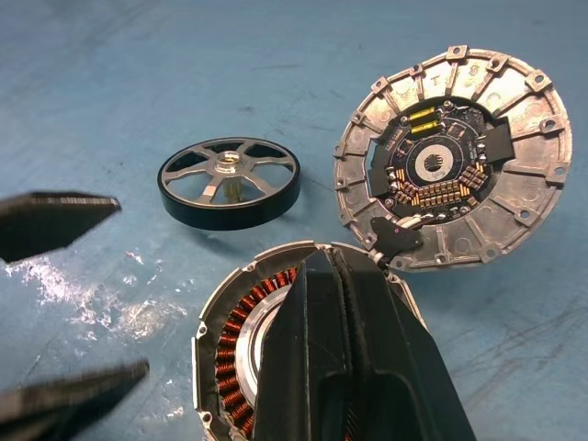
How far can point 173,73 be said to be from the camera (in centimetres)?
36.2

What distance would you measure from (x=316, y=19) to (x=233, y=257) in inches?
11.09

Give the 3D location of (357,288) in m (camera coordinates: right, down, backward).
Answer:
(0.015, 0.014, -0.076)

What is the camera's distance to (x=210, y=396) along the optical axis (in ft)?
0.47

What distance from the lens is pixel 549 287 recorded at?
17.2 cm

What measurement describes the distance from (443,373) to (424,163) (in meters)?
0.12

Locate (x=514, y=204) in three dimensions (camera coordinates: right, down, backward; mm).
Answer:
(83, -6, -131)

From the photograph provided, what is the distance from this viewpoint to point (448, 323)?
0.560 feet

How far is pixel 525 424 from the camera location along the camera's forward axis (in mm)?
143

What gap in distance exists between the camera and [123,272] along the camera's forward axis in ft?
0.74

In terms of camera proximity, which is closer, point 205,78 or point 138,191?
point 138,191

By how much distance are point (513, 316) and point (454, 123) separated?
94mm

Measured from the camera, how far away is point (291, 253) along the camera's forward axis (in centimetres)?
17.4

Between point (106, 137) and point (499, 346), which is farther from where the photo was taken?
point (106, 137)

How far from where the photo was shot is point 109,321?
205 mm

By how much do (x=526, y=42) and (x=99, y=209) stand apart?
33.3 centimetres

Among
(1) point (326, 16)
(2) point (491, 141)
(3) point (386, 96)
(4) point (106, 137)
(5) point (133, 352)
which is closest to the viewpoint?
(2) point (491, 141)

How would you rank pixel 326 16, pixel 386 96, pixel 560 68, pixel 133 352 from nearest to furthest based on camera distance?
pixel 386 96, pixel 133 352, pixel 560 68, pixel 326 16

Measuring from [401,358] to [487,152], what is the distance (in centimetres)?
11.1

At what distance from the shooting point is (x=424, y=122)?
0.527 ft

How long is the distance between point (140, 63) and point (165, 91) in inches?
3.05

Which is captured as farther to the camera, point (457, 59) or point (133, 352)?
point (133, 352)

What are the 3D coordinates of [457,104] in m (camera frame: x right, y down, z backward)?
(0.072, -0.050, -0.153)
